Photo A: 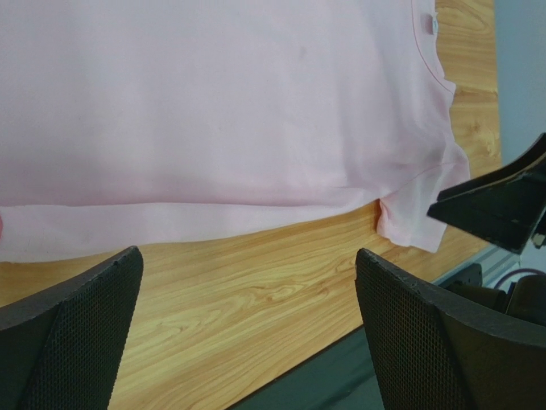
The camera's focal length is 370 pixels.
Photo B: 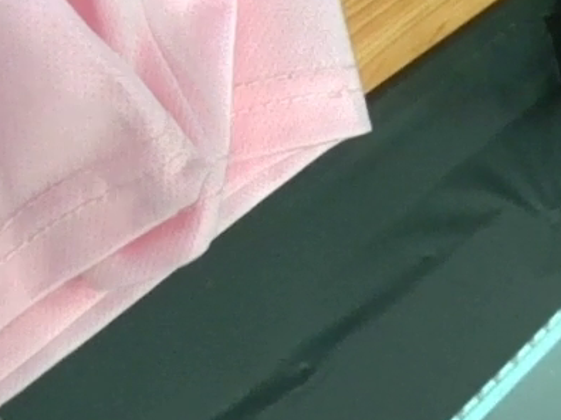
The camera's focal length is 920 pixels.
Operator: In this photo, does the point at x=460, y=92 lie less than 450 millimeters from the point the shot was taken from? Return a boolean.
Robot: True
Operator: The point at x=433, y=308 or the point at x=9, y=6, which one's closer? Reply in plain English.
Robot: It looks like the point at x=9, y=6 is nearer.
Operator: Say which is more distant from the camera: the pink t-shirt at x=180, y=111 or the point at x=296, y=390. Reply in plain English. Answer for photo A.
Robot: It's the point at x=296, y=390.
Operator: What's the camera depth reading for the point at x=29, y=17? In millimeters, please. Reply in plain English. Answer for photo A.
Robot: Approximately 204 millimeters.
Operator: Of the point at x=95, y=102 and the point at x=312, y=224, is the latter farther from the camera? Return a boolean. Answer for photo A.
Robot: True
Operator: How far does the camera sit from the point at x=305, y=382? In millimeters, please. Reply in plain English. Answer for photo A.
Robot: Around 359 millimeters.
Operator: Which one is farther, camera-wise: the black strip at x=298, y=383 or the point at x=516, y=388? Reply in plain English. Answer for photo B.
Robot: The point at x=516, y=388 is the more distant one.
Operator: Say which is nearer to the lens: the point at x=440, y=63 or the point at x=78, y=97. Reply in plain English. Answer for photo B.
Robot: The point at x=78, y=97.
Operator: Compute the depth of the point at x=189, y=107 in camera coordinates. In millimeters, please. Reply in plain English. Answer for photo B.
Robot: Somewhere near 248 millimeters.
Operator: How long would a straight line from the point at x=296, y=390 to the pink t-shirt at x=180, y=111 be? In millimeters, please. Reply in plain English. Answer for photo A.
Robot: Around 275 millimeters.
